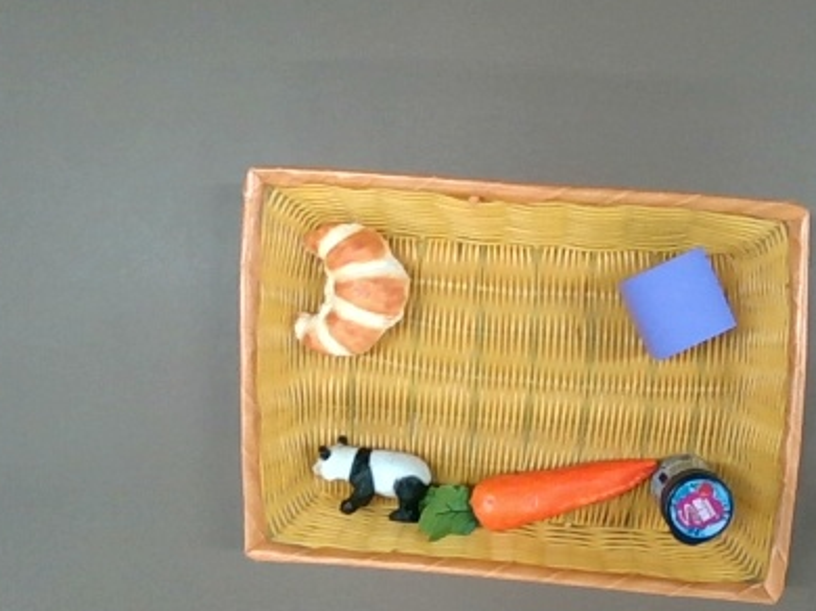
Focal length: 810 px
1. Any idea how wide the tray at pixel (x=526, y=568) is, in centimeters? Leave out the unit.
27.9
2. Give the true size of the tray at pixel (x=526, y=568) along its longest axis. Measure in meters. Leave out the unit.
0.403
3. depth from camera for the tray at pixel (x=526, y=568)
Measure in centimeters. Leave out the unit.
59.1
